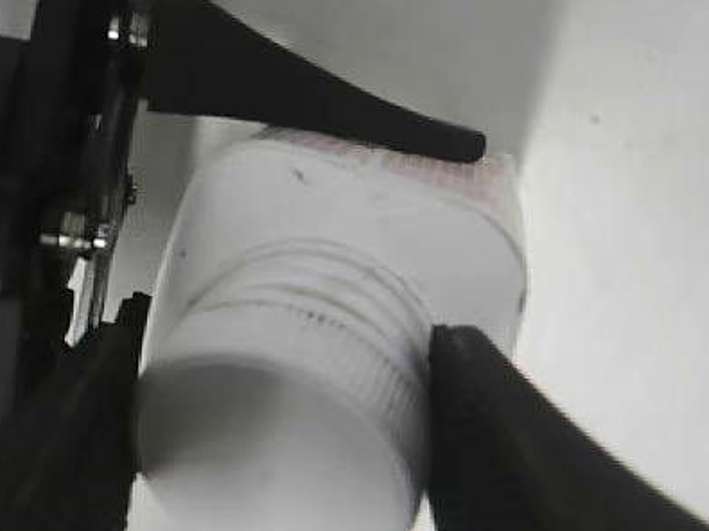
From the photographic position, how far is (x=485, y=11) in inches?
8.45

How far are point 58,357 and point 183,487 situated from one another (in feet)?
0.255

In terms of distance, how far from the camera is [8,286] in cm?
15.4

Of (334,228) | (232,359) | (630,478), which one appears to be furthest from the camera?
(334,228)

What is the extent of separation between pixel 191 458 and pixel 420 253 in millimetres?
50

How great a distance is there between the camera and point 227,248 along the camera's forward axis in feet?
0.475

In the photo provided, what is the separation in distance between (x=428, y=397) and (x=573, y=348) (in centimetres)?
13.3

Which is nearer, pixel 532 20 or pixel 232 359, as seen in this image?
pixel 232 359

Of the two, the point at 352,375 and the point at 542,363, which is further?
the point at 542,363

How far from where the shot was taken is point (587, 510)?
0.259ft

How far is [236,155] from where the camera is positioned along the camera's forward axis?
0.149 meters

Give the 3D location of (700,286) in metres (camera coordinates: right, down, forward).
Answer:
(0.089, 0.005, 0.236)

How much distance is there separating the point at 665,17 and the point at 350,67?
0.075 m

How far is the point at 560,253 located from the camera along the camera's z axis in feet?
0.779

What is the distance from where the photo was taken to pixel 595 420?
256 mm

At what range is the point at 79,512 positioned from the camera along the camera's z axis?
0.297 feet

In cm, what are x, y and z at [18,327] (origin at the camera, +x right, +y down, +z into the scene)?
(-6.4, 1.2, 16.6)

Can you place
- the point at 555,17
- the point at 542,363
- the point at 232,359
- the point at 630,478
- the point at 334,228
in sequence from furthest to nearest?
1. the point at 542,363
2. the point at 555,17
3. the point at 334,228
4. the point at 232,359
5. the point at 630,478

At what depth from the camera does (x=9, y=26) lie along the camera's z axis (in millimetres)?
232

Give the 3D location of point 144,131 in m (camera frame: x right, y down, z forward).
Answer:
(-0.059, -0.037, 0.242)

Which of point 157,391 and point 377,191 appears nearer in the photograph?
point 157,391

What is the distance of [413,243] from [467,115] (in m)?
0.090

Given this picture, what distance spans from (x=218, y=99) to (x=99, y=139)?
0.025m
